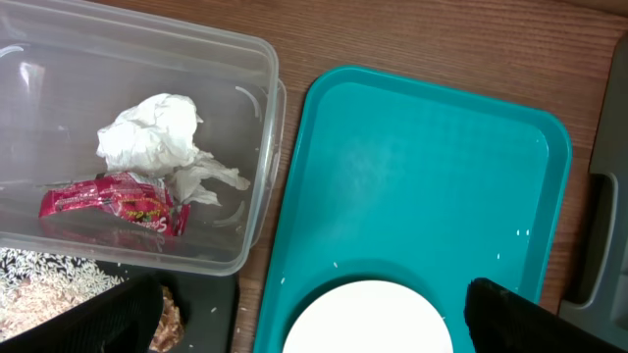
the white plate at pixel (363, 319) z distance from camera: 0.353 metres
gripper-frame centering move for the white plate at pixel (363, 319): 0.055 metres to the right, 0.224 metres down
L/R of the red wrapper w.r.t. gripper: left
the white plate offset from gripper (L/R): 0.055 metres to the right
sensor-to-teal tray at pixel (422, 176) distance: 0.357 metres
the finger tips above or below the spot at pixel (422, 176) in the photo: below
